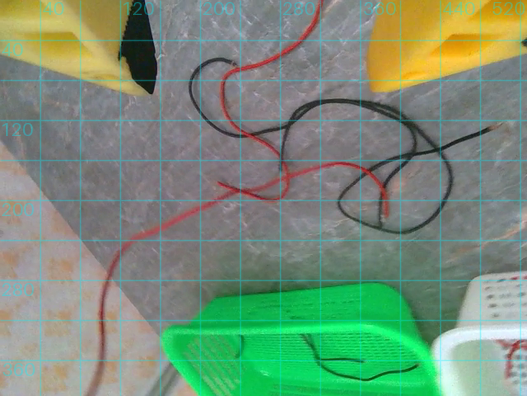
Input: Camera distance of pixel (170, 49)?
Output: Its depth is about 33.3 cm.
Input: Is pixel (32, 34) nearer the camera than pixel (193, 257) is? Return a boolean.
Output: true
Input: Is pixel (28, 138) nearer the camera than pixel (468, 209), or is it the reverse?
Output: The closer one is pixel (468, 209).
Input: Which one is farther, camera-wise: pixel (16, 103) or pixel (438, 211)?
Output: That's pixel (16, 103).
